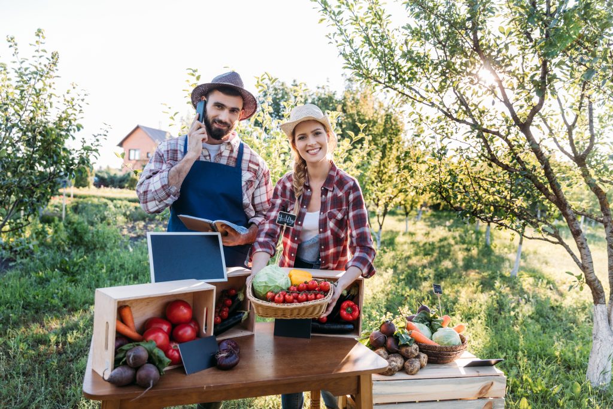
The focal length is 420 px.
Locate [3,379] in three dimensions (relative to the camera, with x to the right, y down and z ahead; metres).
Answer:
(-2.87, 1.66, 3.98)

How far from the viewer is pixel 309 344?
2.42 m

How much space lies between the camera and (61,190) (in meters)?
18.9

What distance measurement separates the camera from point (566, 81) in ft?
11.1

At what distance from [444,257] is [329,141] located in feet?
29.2

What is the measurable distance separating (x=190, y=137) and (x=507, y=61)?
323 centimetres

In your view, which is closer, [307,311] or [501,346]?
[307,311]

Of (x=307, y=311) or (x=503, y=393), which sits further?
(x=503, y=393)

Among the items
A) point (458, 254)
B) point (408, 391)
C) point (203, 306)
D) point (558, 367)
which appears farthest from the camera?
point (458, 254)

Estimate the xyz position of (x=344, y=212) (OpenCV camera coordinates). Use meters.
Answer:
(0.25, 0.05, 2.80)

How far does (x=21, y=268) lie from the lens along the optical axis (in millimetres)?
7156

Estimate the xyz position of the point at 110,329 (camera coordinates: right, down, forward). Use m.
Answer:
(-0.81, 0.51, 1.73)

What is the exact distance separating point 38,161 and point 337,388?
197 inches

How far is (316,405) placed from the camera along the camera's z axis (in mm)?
2648

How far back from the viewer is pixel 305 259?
9.68 ft

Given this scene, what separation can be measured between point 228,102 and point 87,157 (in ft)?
12.3

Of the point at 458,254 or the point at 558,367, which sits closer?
the point at 558,367

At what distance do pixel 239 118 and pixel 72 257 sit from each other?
6441mm

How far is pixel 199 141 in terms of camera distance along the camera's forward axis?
2.64m

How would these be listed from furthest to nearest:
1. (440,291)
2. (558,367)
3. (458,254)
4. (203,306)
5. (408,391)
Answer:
(458,254) → (558,367) → (440,291) → (408,391) → (203,306)

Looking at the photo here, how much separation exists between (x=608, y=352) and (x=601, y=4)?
3.26 metres

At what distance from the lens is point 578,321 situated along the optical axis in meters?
6.31

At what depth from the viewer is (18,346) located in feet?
15.0
